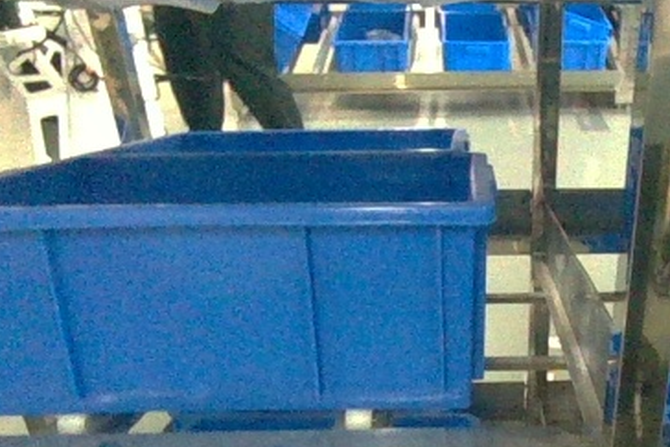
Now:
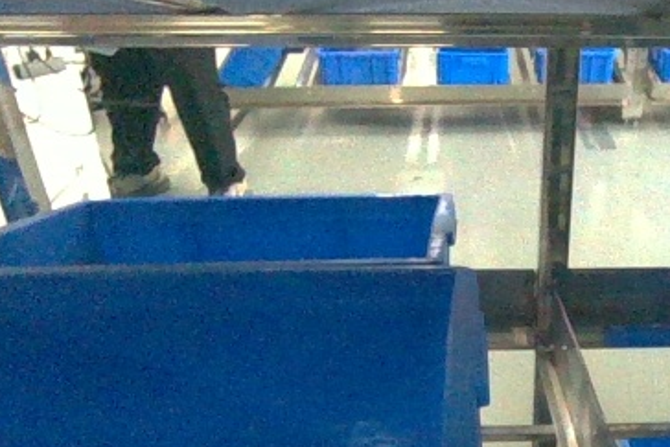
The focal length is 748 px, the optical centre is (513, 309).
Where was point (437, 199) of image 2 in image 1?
[453, 130]
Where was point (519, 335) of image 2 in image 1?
[518, 243]
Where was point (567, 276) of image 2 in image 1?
[556, 197]
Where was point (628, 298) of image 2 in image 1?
[605, 215]
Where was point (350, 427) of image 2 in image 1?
hidden
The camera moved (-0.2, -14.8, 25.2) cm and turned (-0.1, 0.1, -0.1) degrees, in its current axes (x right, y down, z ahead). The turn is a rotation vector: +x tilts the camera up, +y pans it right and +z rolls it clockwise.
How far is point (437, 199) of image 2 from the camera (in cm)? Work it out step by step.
Same point in image 1: (453, 130)
Lens distortion: small
Without the rotation = (453, 130) rotated by (0.1, -0.1, 0.1) degrees = (452, 128)
Disparity in y = 128 - 199 = -71 px
Pixels from centre = 128 - 309 = -181 px
Depth = (focal length * move down - pixels from centre * move ahead) / disparity = (748 * (-14.8) - (-181) * 25.2) / (-71) = (-11070.4 - (-4561.2)) / (-71) = -6509.2 / (-71) = 91.7 cm
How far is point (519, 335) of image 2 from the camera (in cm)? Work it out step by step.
Same point in image 1: (518, 243)
Lens distortion: small
Without the rotation = (518, 243) rotated by (0.1, -0.1, 0.1) degrees = (517, 242)
Disparity in y = 242 - 335 = -93 px
Pixels from centre = 242 - 309 = -67 px
Depth = (focal length * move down - pixels from centre * move ahead) / disparity = (748 * (-14.8) - (-67) * 25.2) / (-93) = (-11070.4 - (-1688.4)) / (-93) = -9382 / (-93) = 100.9 cm
